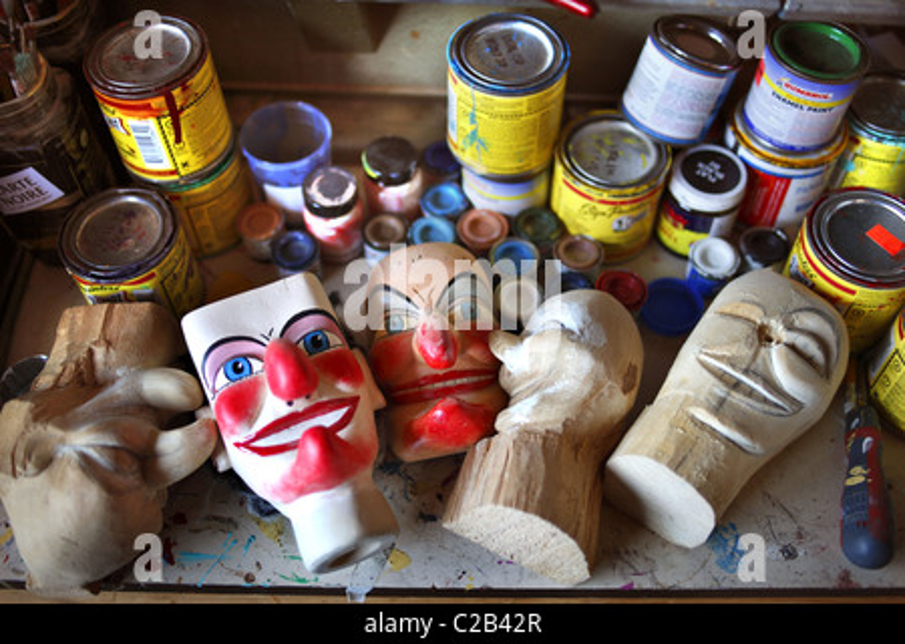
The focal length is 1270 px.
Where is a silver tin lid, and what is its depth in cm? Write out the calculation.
Location: (509, 53)
Edge pixels: (449, 49), (568, 57)
Size in the image = sqrt((568 - 449)^2 + (57 - 49)^2) = 119 px
True size ≈ 7.2 cm
Distance from the camera = focal length * true size / size in the image = 1270 * 7.2 / 119 = 76.8 cm
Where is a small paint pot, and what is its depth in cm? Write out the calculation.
Location: (710, 266)
Edge pixels: (698, 292), (725, 240)
Size in the image = sqrt((725 - 698)^2 + (292 - 240)^2) = 59 px
True size ≈ 3.7 cm
Distance from the camera = focal length * true size / size in the image = 1270 * 3.7 / 59 = 79.6 cm
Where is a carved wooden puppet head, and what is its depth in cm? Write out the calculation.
Location: (296, 415)
Edge pixels: (244, 292), (358, 560)
Size in the image = sqrt((358 - 244)^2 + (560 - 292)^2) = 291 px
True size ≈ 15.3 cm
Distance from the camera = focal length * true size / size in the image = 1270 * 15.3 / 291 = 66.8 cm
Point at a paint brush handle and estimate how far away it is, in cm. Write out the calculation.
Location: (865, 500)
Edge pixels: (863, 409), (869, 568)
Size in the image = sqrt((869 - 863)^2 + (568 - 409)^2) = 159 px
True size ≈ 8.7 cm
Distance from the camera = focal length * true size / size in the image = 1270 * 8.7 / 159 = 69.5 cm
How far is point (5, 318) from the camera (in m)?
0.791
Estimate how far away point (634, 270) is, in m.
0.822
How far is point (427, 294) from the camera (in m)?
0.715
